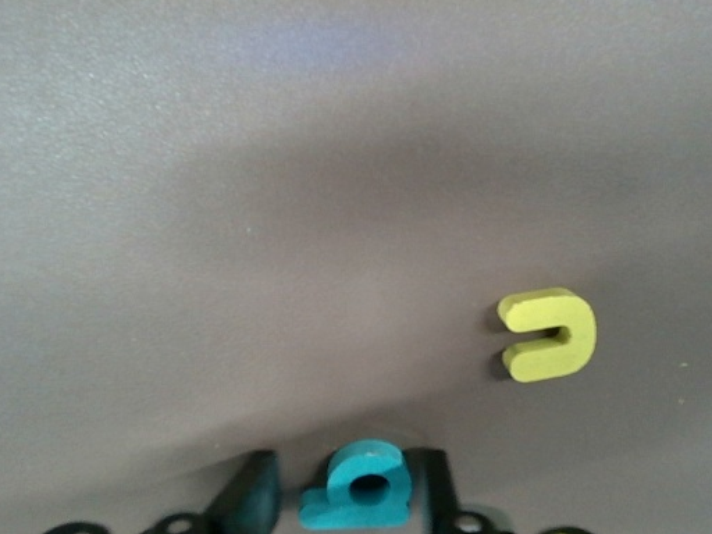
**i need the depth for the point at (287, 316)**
14.4 cm

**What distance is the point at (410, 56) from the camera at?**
13.1 cm

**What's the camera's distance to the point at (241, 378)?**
14.7 cm

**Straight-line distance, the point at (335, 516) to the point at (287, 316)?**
5.7 cm

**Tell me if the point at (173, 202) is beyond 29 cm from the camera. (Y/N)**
N

